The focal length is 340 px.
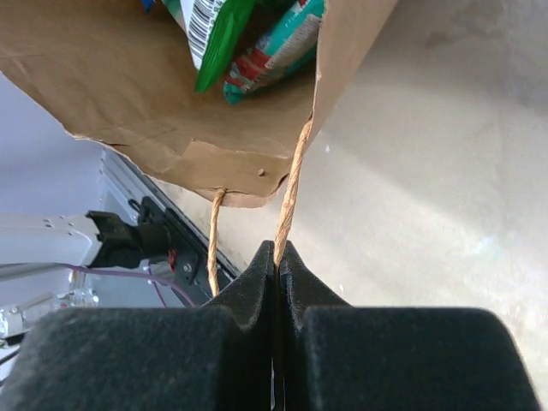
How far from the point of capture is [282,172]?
165 mm

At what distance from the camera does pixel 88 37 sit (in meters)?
0.211

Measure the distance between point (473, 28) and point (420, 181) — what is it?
0.138 m

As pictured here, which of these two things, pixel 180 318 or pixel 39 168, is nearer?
pixel 180 318

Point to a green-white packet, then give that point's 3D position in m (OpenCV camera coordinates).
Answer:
[215,35], at (-0.039, -0.105, 0.200)

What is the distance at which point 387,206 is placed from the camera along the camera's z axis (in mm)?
354

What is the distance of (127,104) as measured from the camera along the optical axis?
8.24 inches

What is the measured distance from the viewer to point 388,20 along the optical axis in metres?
0.333

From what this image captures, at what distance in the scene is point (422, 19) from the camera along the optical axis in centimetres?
31.2

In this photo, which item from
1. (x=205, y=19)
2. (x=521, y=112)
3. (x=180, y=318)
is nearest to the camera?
(x=180, y=318)

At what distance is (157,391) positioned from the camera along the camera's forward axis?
0.029 metres

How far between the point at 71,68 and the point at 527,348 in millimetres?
404

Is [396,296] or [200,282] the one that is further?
[200,282]

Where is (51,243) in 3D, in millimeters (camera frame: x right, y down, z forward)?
(-307, 45, 447)

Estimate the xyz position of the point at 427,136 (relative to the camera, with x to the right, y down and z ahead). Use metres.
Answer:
(0.142, -0.070, 0.321)

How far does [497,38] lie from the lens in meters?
0.277

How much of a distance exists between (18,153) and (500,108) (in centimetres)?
77.8

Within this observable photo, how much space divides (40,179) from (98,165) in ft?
0.378
